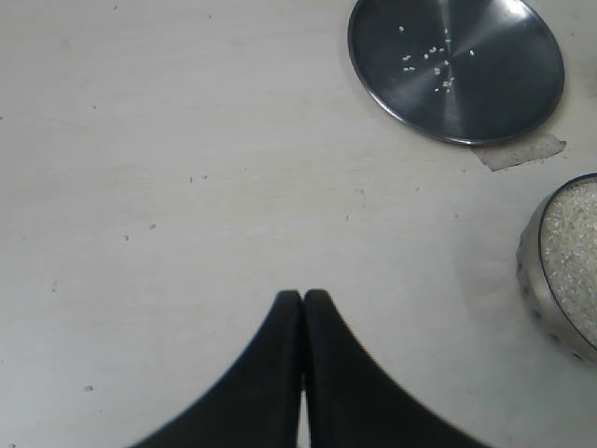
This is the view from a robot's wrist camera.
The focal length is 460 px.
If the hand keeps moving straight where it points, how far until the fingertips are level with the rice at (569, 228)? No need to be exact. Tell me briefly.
The approach-axis offset between the TCP and the rice at (569, 228) is 8 inches.
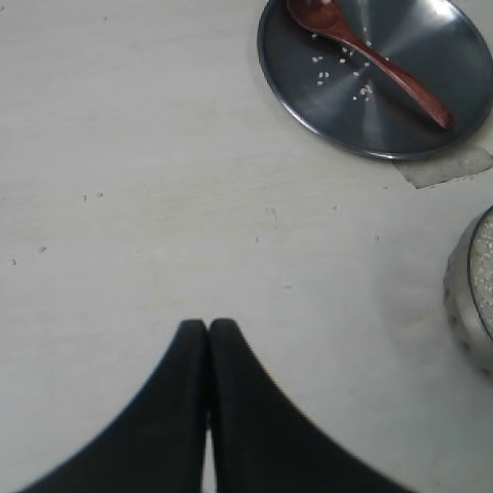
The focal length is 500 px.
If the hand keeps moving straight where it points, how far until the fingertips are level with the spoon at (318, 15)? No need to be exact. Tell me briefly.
The approach-axis offset between the TCP and the spoon at (318, 15) is 15 inches.
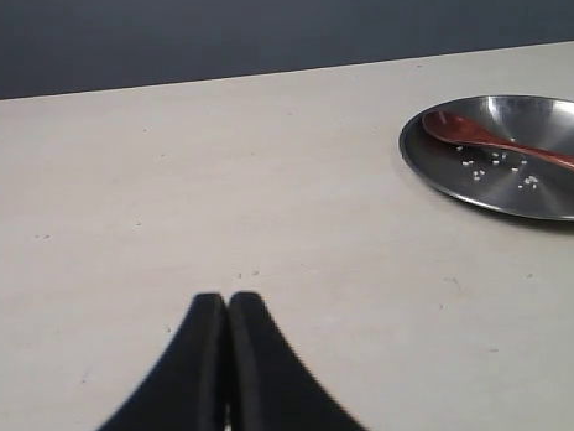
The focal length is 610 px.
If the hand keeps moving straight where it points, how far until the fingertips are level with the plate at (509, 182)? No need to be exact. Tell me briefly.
The approach-axis offset between the TCP and the plate at (509, 182) is 14 inches.
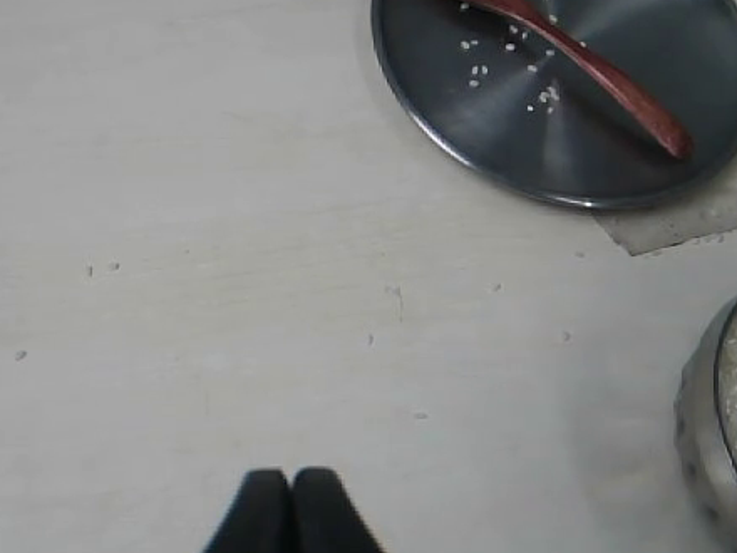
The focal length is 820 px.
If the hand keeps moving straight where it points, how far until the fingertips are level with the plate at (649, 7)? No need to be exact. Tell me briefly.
The approach-axis offset between the TCP and the plate at (649, 7) is 15 inches.
